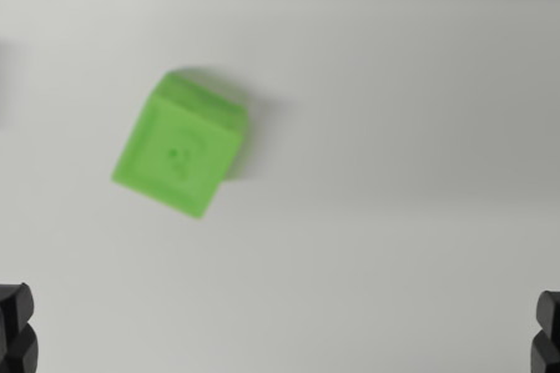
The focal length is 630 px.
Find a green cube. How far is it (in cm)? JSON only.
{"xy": [186, 136], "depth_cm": 33.7}
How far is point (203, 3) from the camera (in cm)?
36.3
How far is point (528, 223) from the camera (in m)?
0.41
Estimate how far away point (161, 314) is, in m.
0.43
